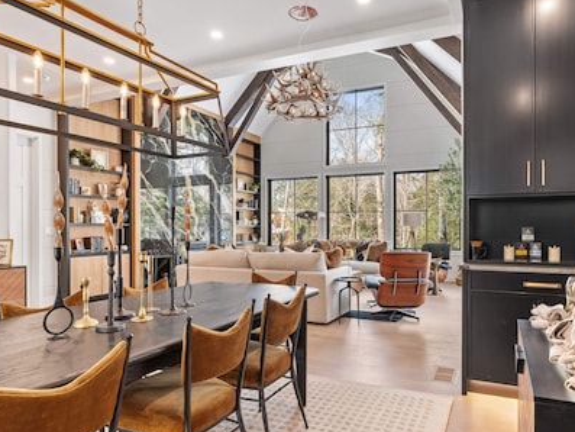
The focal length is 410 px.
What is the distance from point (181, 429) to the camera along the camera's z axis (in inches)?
68.6

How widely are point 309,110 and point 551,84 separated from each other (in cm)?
350

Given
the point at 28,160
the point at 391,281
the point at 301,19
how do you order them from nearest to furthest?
1. the point at 301,19
2. the point at 391,281
3. the point at 28,160

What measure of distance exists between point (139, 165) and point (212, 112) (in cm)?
270

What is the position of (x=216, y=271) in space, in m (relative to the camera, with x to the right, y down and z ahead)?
(-0.93, 0.77, 5.76)

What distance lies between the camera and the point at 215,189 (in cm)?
1049

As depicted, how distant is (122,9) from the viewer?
3958 mm

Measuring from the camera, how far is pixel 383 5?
3.61 meters

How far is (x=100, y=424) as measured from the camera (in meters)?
1.30

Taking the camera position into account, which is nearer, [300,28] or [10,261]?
[300,28]

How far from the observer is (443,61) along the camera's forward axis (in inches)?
285

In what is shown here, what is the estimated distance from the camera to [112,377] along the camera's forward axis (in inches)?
50.8

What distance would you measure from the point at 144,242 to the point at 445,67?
6608 mm

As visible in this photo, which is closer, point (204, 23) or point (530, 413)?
point (530, 413)

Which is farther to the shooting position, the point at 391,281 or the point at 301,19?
the point at 391,281

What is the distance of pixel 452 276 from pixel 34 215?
312 inches

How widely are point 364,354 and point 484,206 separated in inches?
70.8

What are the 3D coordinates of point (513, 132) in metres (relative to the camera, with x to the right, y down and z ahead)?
(1.75, -0.64, 3.03)

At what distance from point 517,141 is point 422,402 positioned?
2.07 m

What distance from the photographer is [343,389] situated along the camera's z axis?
311 cm

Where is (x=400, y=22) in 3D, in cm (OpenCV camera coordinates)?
(108, -181, 383)

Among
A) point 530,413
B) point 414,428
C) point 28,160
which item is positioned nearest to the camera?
point 530,413

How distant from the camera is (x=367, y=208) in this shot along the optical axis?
34.4 ft
